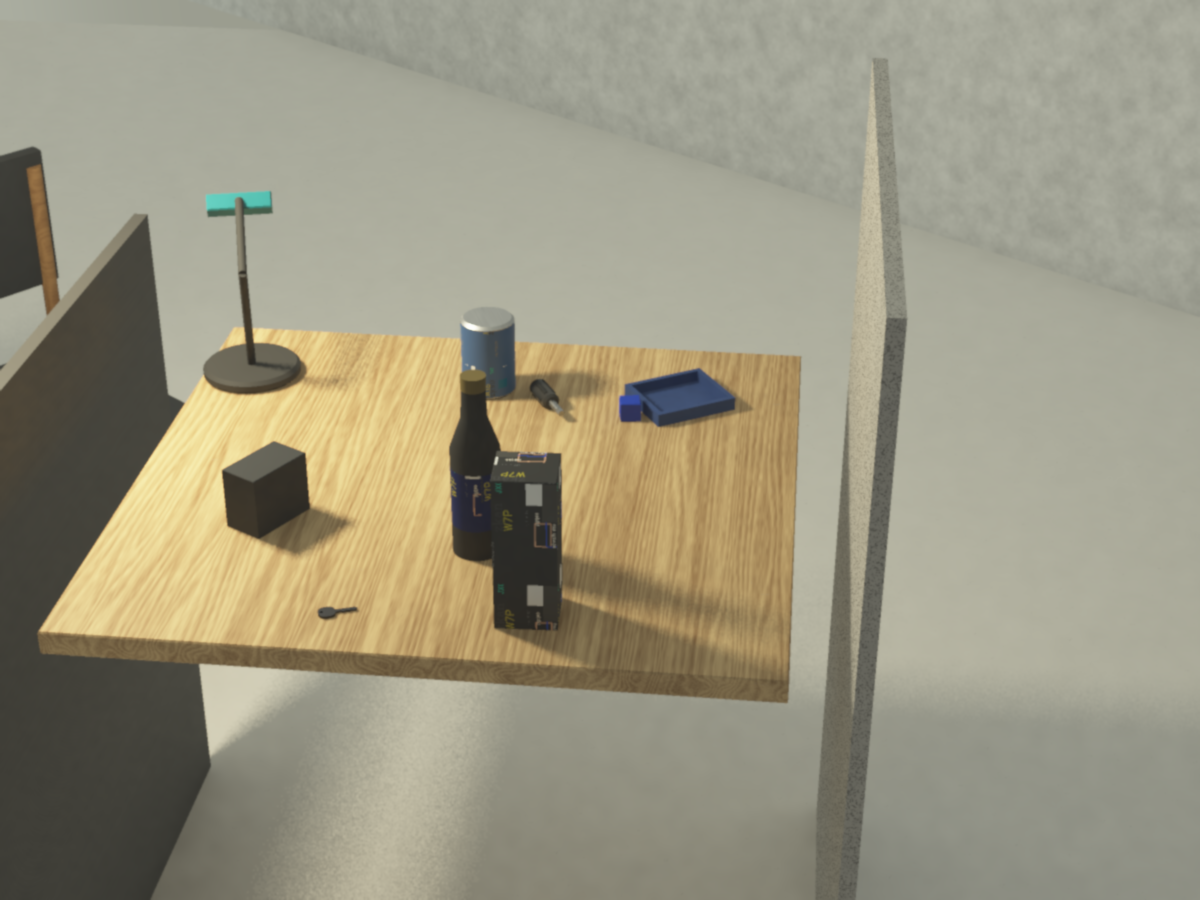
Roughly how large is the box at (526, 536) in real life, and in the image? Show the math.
Actual size ≈ 20.2 cm
Opposite edges: (526, 452), (526, 629)
Size in pixels = 629 - 452 = 177 px
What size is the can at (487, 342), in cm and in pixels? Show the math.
Actual size ≈ 12.5 cm
Opposite edges: (487, 307), (489, 399)
Size in pixels = sqrt((489 - 487)^2 + (399 - 307)^2) = 92 px
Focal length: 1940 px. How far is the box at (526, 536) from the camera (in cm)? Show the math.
Distance from the camera = focal length * actual size / size in pixels = 1940 * 20.2 / 177 = 221.4 cm
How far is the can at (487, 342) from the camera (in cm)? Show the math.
Distance from the camera = focal length * actual size / size in pixels = 1940 * 12.5 / 92 = 263.6 cm
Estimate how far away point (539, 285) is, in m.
5.04
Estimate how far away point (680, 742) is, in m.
3.34
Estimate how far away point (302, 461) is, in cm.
235.7
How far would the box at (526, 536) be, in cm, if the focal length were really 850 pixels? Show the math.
Distance from the camera = focal length * actual size / size in pixels = 850 * 20.2 / 177 = 97.0 cm
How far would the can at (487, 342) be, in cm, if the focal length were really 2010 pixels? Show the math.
Distance from the camera = focal length * actual size / size in pixels = 2010 * 12.5 / 92 = 273.1 cm
